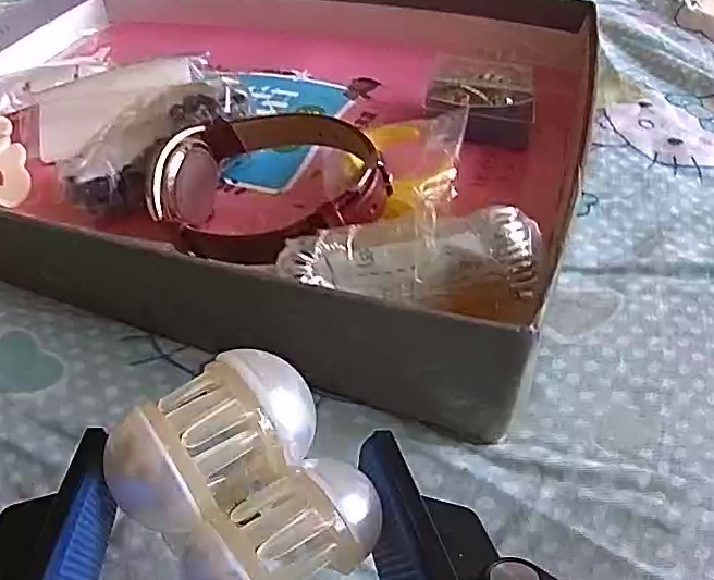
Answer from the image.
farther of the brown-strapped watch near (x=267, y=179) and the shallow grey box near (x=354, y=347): the brown-strapped watch
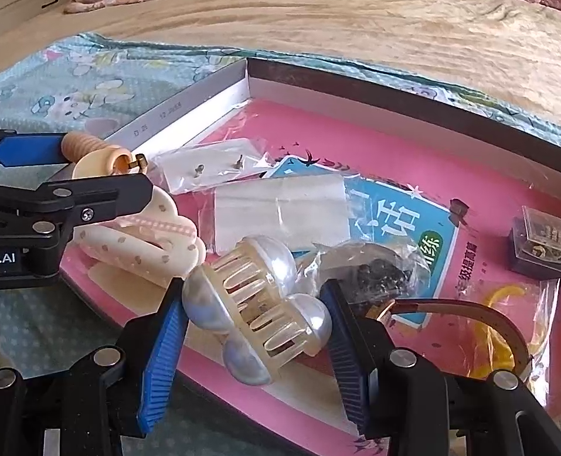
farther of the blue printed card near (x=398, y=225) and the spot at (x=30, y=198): the blue printed card near (x=398, y=225)
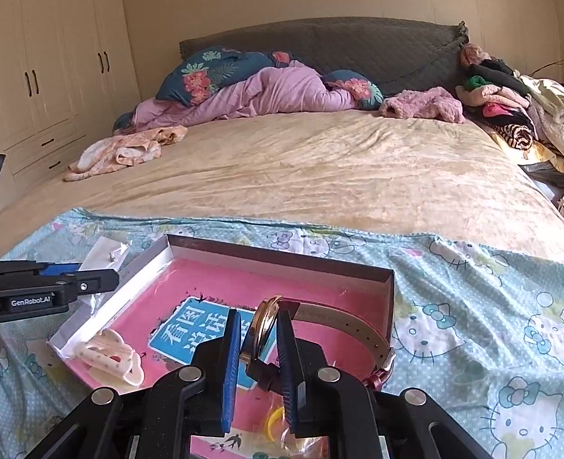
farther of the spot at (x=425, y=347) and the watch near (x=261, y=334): the spot at (x=425, y=347)
